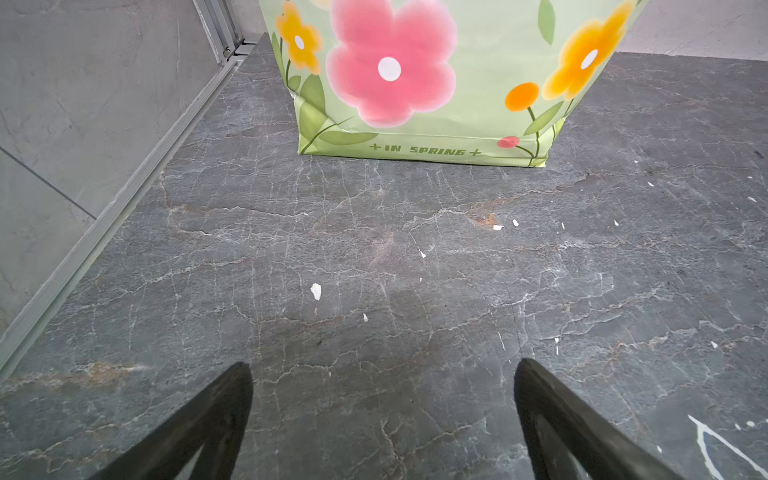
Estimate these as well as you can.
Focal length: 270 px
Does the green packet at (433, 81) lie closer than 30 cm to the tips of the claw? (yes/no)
Yes
